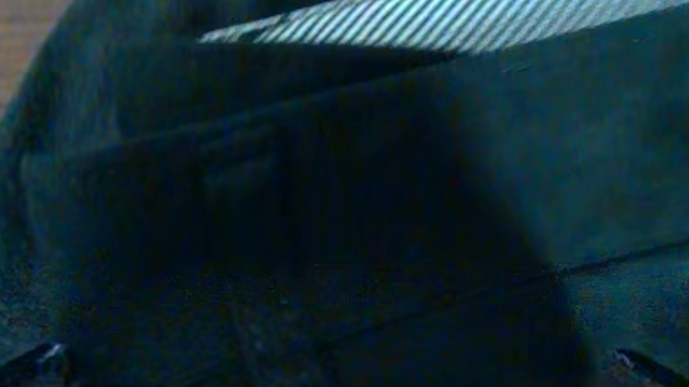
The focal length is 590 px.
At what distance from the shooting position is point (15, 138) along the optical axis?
11.2 centimetres

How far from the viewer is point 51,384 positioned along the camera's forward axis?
89mm

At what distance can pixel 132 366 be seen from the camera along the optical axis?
111mm

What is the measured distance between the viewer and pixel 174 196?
0.363ft

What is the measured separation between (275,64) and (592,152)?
72 mm

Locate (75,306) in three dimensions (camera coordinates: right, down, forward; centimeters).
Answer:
(-5.0, 2.1, 10.9)

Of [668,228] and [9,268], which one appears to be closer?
[9,268]

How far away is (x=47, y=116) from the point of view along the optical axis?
0.113 m

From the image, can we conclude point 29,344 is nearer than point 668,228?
Yes

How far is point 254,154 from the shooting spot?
0.113 metres

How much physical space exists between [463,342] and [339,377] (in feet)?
0.088

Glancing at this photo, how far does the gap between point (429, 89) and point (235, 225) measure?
48 mm

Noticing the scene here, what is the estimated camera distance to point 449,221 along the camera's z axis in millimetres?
123

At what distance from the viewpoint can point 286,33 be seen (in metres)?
0.119

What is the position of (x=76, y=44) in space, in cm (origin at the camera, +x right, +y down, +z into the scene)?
(-5.4, -3.0, 11.6)

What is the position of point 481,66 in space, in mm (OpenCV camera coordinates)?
(29, -27, 122)

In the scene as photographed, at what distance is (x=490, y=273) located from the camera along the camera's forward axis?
126 millimetres

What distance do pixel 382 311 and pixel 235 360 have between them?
0.099 ft

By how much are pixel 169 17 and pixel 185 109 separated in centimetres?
2.0

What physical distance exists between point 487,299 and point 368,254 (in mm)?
28
